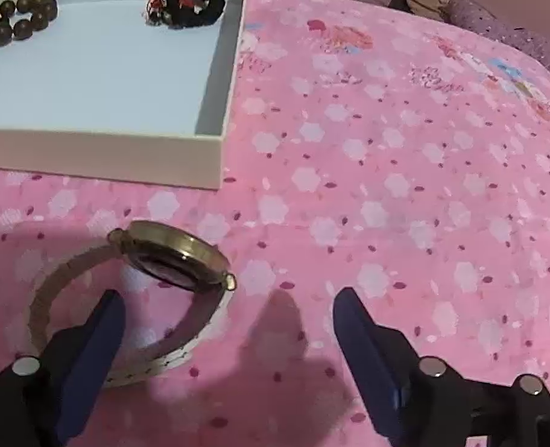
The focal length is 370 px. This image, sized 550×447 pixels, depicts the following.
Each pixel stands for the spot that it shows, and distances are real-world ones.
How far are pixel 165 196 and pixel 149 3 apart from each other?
0.686ft

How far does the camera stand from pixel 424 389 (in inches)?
2.83

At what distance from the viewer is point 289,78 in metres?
0.25

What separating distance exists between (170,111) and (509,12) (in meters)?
1.45

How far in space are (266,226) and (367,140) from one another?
91 millimetres

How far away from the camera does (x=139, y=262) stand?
0.439ft

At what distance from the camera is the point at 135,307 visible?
0.14 metres

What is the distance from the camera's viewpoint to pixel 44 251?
0.15 meters

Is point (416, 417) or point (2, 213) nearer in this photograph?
point (416, 417)

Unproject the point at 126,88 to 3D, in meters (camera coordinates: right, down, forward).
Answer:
(-0.097, -0.089, 0.219)

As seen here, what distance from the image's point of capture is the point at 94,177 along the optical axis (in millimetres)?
173

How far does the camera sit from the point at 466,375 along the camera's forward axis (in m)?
0.14

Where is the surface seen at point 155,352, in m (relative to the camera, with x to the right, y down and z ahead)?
(-0.045, 0.051, 0.133)

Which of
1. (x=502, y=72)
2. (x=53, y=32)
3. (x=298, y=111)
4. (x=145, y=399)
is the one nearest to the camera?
(x=145, y=399)

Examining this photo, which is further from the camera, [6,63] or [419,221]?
[6,63]

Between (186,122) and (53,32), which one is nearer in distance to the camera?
(186,122)

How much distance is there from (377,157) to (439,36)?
220mm

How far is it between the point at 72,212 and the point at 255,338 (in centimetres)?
10.5

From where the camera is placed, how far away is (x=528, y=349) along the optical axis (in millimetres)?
149

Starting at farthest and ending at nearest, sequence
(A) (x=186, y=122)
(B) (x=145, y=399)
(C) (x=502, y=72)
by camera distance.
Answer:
(C) (x=502, y=72) > (A) (x=186, y=122) > (B) (x=145, y=399)

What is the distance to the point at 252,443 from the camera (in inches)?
4.65

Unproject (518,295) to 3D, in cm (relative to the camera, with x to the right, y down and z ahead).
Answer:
(13.1, 4.0, 16.5)
